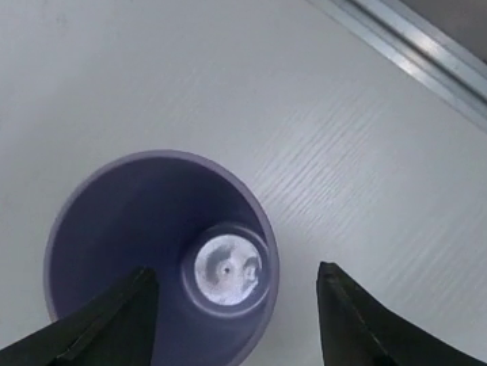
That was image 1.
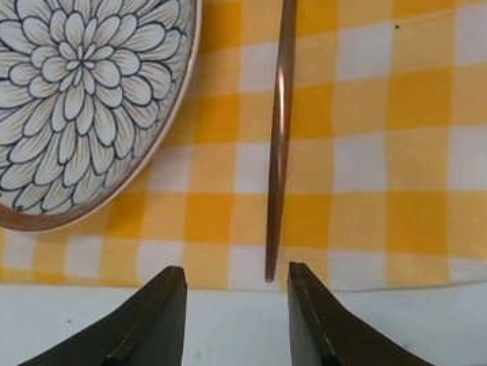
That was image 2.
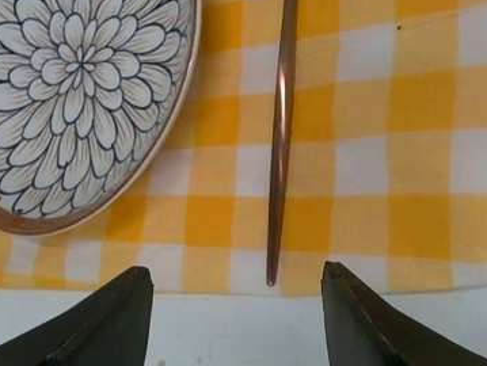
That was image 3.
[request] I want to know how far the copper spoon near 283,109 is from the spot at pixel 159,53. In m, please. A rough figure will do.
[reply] 0.08 m
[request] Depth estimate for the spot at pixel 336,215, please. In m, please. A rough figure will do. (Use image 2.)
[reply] 0.23 m
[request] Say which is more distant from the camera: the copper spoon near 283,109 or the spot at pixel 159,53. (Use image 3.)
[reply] the spot at pixel 159,53
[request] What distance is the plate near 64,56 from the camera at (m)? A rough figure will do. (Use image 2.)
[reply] 0.33 m
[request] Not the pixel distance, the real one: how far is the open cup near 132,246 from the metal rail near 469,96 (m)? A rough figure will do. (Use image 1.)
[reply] 0.21 m
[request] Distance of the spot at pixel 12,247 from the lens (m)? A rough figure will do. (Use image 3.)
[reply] 0.33 m
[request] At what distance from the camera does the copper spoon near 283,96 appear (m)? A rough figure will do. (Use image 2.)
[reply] 0.25 m
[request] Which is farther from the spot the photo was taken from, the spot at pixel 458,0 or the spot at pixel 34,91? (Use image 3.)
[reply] the spot at pixel 34,91
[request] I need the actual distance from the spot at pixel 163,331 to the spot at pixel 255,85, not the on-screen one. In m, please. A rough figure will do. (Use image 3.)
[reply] 0.13 m
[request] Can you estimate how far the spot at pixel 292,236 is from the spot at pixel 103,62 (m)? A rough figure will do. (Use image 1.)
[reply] 0.17 m
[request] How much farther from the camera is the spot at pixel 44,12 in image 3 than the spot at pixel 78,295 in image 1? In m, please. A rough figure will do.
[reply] 0.14 m
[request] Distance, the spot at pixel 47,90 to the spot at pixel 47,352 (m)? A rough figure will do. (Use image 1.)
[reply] 0.30 m
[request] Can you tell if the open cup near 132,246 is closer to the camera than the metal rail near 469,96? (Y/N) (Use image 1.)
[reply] Y
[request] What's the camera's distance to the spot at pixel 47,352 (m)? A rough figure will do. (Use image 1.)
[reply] 0.09 m
